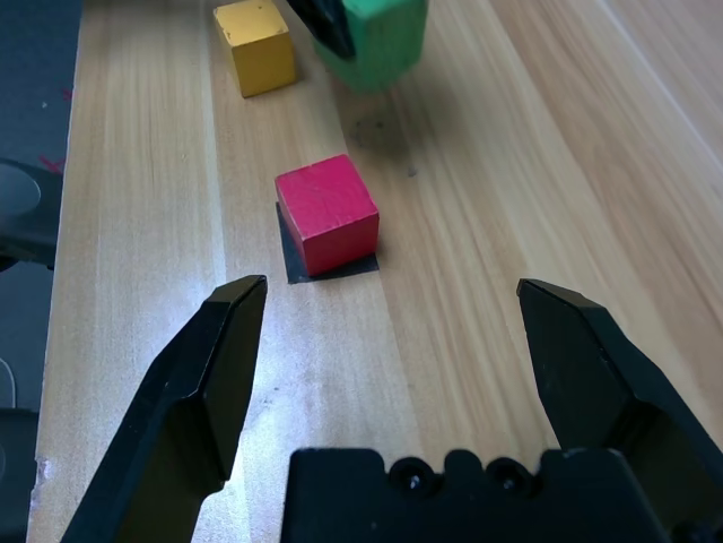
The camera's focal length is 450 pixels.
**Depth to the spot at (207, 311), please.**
About 3.9 inches from the camera.

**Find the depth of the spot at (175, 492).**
Its depth is about 3.0 inches.

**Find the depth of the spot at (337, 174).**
It's roughly 8.9 inches from the lens.

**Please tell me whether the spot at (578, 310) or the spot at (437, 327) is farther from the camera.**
My answer is the spot at (437, 327).

